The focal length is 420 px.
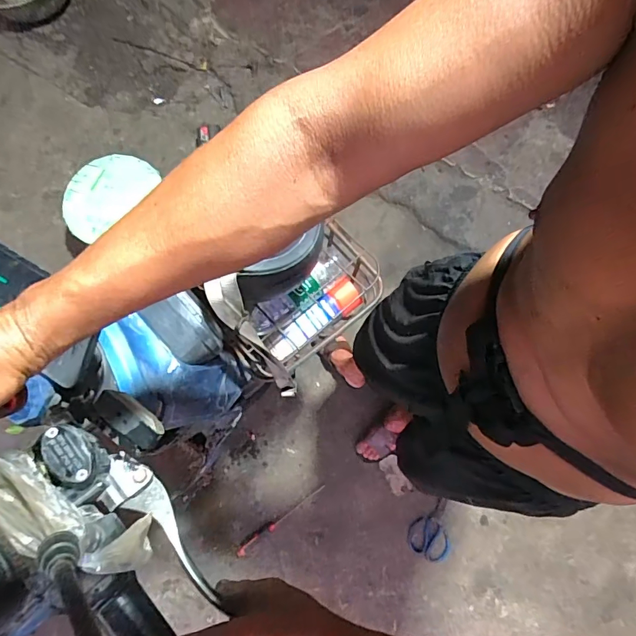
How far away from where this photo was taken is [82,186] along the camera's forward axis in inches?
50.01

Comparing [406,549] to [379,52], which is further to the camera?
[406,549]

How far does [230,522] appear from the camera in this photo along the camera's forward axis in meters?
1.27

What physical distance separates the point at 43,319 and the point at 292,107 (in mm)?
193

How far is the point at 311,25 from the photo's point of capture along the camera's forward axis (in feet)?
4.80

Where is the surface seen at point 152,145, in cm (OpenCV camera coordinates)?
(-57.0, -59.4, 146.5)

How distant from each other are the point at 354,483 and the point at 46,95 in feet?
5.37

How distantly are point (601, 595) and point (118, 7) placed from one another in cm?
246.3

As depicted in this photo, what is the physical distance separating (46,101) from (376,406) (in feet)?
4.91

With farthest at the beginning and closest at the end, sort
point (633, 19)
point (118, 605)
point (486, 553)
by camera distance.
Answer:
point (486, 553), point (118, 605), point (633, 19)

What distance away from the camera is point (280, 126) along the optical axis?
0.24 meters

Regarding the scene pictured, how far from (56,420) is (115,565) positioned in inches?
5.76

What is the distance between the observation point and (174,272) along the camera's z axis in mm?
266

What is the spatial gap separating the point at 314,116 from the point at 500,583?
4.656 feet

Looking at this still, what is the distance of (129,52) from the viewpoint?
1510mm

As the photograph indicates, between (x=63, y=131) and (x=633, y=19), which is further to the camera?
(x=63, y=131)

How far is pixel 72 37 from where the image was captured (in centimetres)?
154.2

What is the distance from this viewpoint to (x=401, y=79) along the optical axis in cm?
21.3

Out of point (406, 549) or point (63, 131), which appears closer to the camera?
point (406, 549)

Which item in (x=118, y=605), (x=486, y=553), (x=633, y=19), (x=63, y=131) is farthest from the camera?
(x=63, y=131)

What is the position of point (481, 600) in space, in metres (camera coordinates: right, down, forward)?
(0.470, 0.815, 1.223)

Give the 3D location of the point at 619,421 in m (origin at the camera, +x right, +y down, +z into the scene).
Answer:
(0.189, 0.065, 0.266)

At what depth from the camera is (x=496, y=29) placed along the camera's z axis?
0.20 metres
